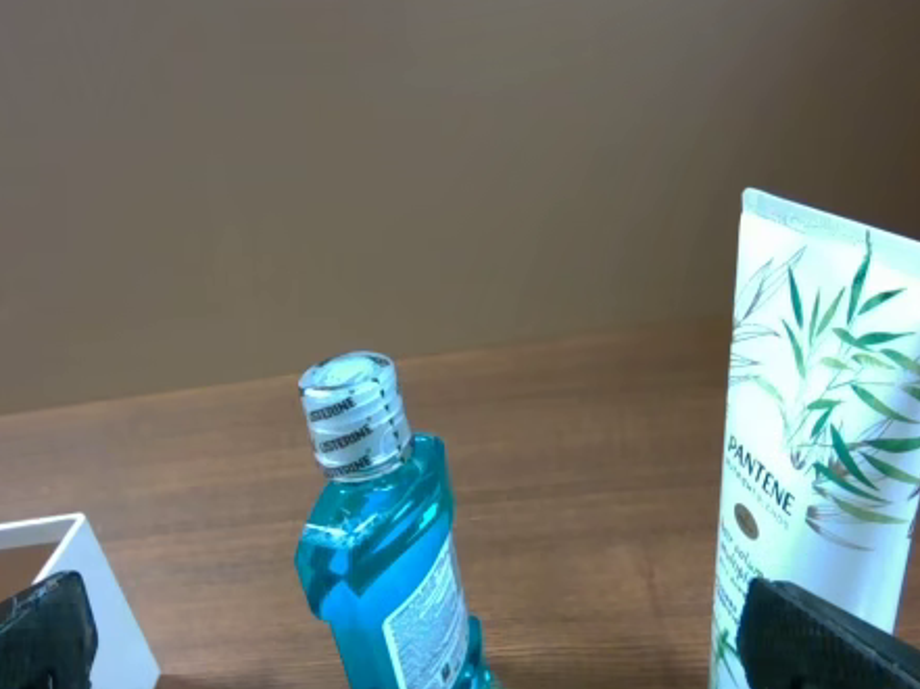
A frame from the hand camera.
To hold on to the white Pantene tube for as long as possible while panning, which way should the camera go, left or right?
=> right
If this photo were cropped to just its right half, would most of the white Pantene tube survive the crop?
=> yes
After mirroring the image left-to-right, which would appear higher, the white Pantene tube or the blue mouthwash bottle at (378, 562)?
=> the white Pantene tube
